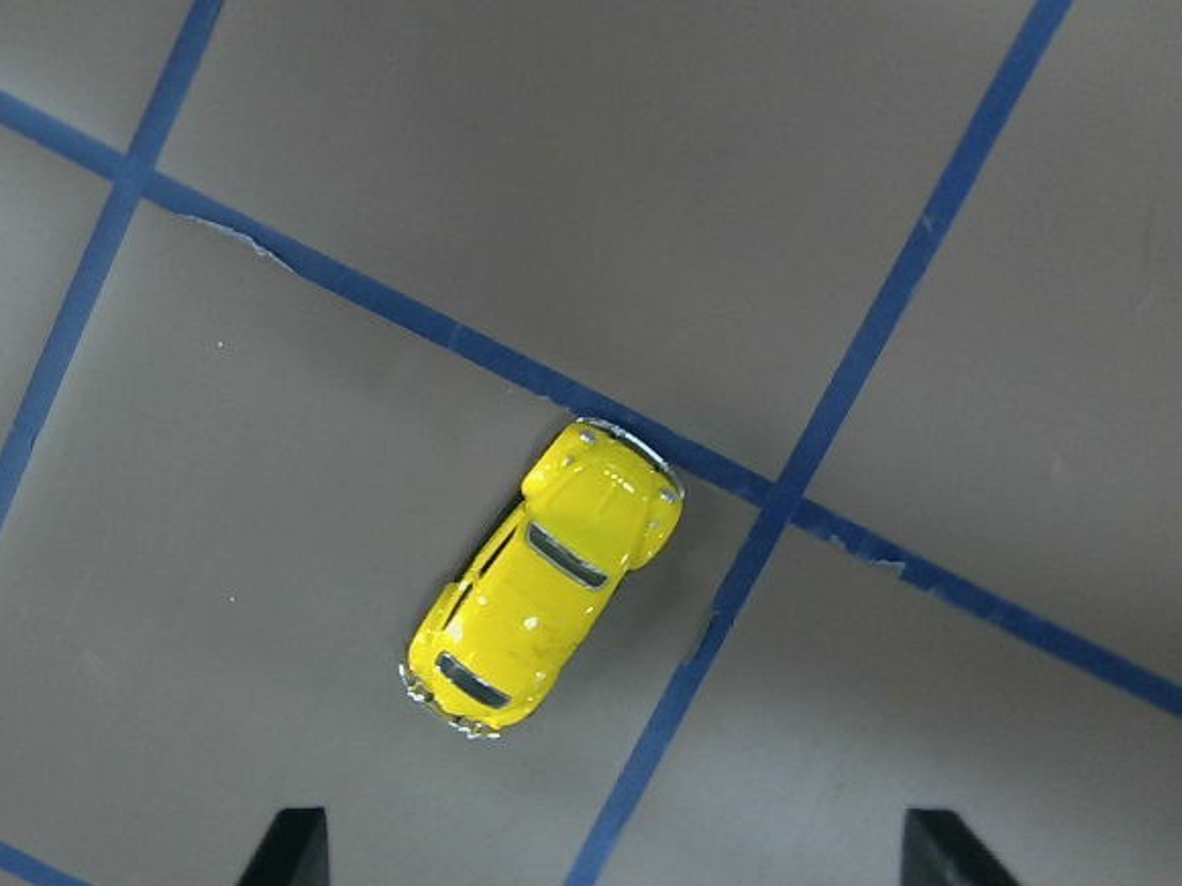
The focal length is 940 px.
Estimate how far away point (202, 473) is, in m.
0.29
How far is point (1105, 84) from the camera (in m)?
0.26
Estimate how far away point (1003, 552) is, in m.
0.28
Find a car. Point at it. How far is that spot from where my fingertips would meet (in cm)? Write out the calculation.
Where the fingertips would meet: pixel (608, 830), depth ≈ 16.0 cm
Car: pixel (596, 510), depth ≈ 26.5 cm
Forward = object depth − fingertip depth = 26.5 − 16.0 = 10.5 cm
Right of the fingertips ≈ 0.4 cm
Down from the fingertips ≈ -5.2 cm
Straight-line distance = √(forward² + right² + down²) = √(10.5² + 0.4² + (-5.2)²) = 11.7 cm
